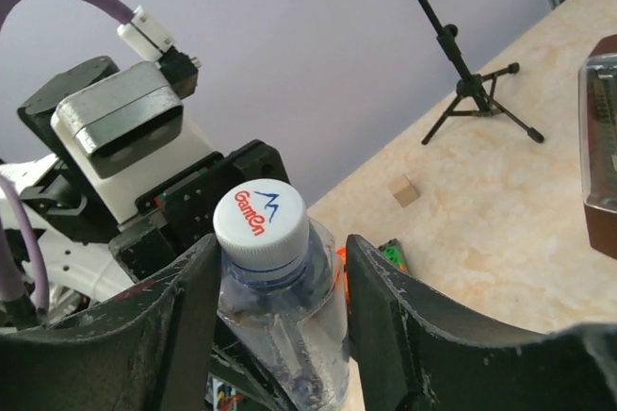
Input: Hey, is the blue-labelled bottle within 4 cm of your fingertips right now?
Output: Yes.
Input: how far the white cap @ column 261, row 221 from gripper fingers
[cm]
Output: 2.3 cm.
